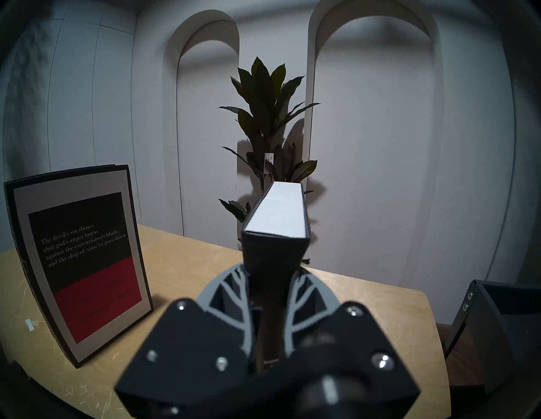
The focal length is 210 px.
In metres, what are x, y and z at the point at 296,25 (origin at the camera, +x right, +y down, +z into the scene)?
(0.182, -1.173, 1.131)

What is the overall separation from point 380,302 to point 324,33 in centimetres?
166.1

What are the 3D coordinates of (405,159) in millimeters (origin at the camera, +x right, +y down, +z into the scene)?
(890, -330, 1244)

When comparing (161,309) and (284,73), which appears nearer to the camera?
(161,309)

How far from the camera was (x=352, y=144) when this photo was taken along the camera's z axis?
4.471 ft

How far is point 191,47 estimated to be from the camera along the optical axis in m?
1.647

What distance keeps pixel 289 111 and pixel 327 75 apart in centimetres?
40.0

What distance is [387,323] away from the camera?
1.128 ft

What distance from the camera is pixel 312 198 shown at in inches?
61.64

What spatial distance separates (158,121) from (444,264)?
8.038ft

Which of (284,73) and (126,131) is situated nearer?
(284,73)

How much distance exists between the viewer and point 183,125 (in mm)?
1865

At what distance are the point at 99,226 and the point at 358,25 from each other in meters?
1.758

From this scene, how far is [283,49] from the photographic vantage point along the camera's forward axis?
3.947 feet

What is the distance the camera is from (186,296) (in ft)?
1.344

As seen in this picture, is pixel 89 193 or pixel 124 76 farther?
pixel 124 76

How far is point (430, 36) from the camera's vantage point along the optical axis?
97.2 centimetres
